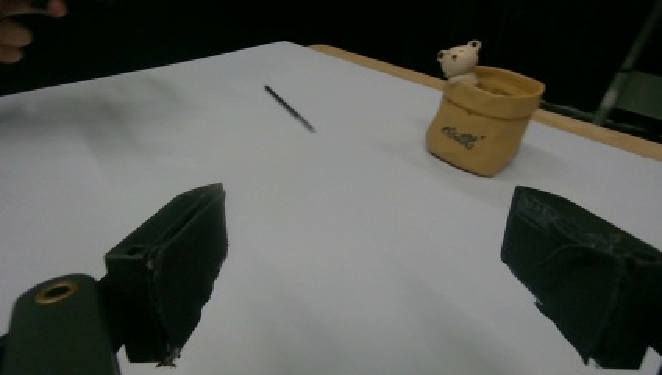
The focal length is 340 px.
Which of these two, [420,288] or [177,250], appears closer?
[177,250]

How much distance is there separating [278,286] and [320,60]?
1.522 ft

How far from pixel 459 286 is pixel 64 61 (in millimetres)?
806

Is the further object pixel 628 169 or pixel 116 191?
pixel 628 169

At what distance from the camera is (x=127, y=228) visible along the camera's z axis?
0.251m

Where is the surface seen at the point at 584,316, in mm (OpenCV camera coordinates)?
(50, 25, 66)

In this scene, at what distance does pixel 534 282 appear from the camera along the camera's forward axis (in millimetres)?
78

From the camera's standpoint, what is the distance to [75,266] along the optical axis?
0.728ft

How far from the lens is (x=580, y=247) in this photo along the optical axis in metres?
0.066

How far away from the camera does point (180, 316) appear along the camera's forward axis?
0.070 metres

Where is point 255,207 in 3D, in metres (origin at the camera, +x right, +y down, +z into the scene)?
(-0.060, 0.016, 0.272)

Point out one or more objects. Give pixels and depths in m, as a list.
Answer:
- pouch (481, 121): 0.280 m

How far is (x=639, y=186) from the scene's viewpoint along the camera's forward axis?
298mm

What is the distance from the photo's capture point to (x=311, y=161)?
1.070ft

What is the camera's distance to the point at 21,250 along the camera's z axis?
0.766 ft

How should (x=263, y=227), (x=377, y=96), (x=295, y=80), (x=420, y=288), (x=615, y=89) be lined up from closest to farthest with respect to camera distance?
1. (x=420, y=288)
2. (x=263, y=227)
3. (x=377, y=96)
4. (x=295, y=80)
5. (x=615, y=89)

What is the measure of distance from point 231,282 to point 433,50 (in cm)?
160.3

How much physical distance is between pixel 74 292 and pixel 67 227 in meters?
0.244
